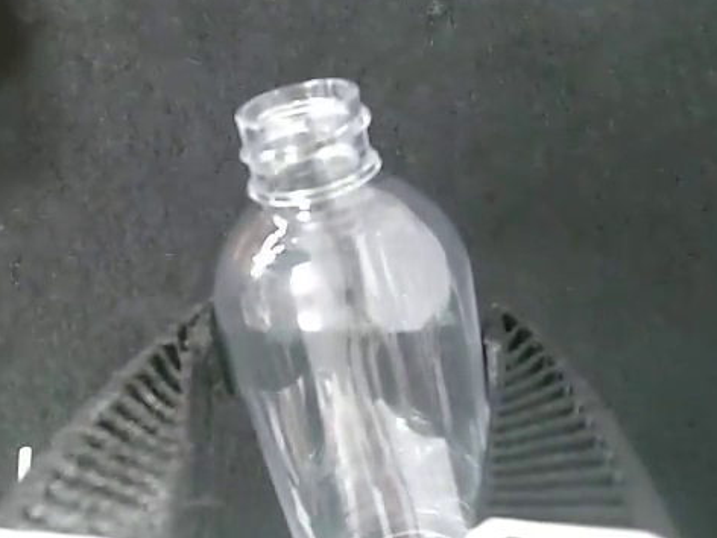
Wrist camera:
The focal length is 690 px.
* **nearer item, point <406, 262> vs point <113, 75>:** point <406, 262>
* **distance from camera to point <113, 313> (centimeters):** 22
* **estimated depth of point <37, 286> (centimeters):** 22
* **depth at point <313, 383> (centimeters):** 12
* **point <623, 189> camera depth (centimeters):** 22
